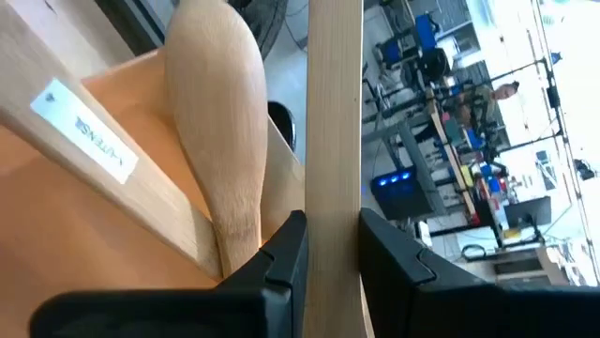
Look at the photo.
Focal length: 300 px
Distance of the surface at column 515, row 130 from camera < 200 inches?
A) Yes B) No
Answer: A
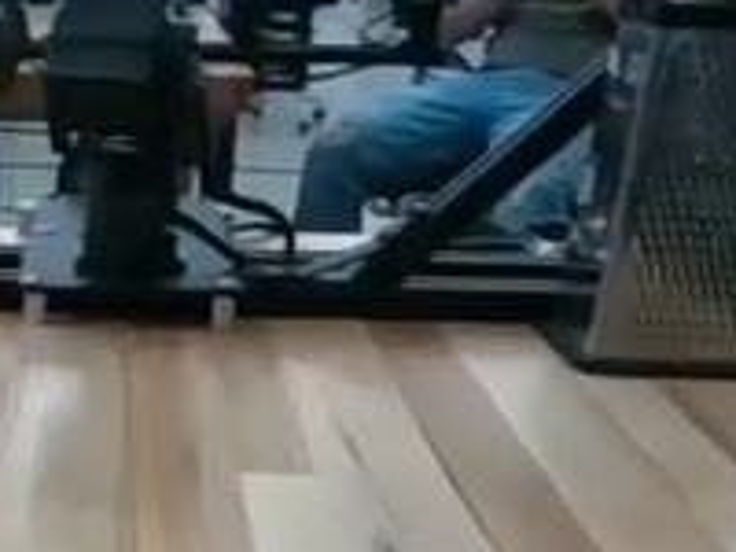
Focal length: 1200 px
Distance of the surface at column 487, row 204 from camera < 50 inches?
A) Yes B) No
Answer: A
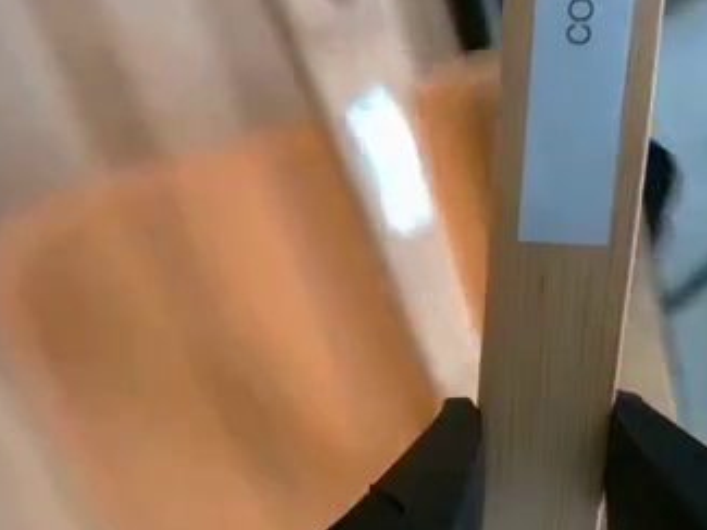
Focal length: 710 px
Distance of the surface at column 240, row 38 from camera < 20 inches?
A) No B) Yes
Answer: B
